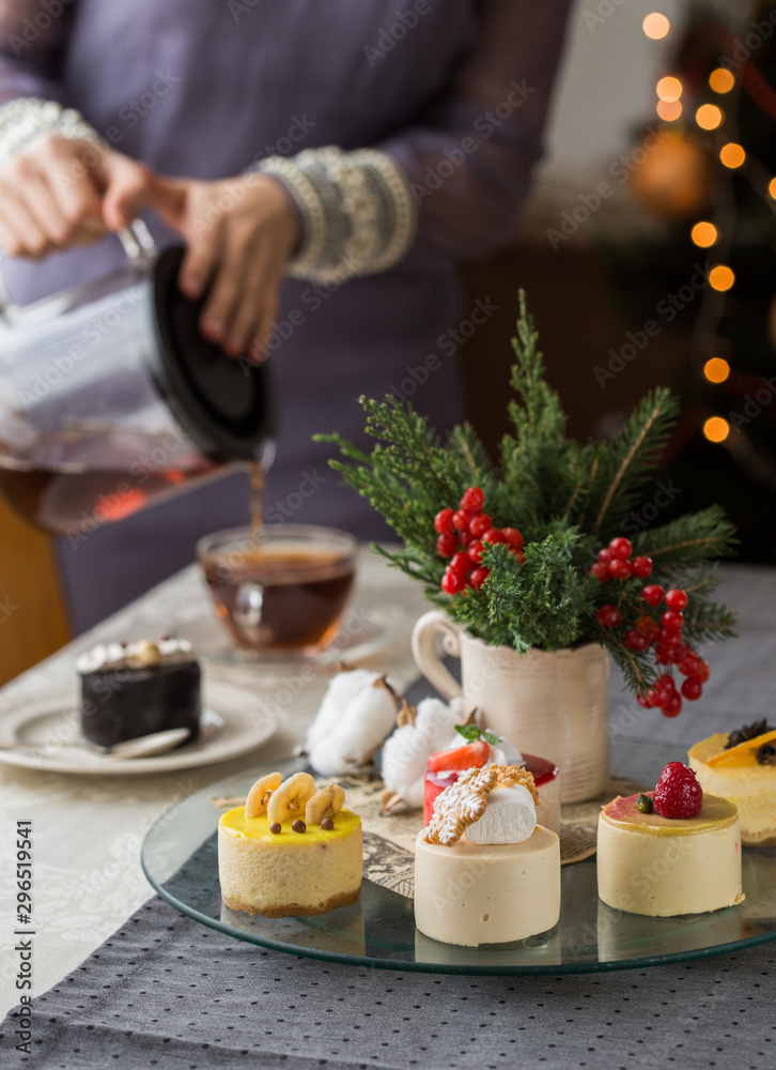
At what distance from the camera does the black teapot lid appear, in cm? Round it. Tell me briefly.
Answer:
Around 122 centimeters.
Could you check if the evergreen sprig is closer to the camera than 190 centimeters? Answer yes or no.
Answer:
yes
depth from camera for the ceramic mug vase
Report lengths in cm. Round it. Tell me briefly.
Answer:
That's 96 centimeters.
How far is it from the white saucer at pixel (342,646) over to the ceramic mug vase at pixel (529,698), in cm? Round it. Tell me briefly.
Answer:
33 centimeters or so.
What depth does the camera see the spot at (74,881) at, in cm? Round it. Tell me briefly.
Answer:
It's 93 centimeters away.
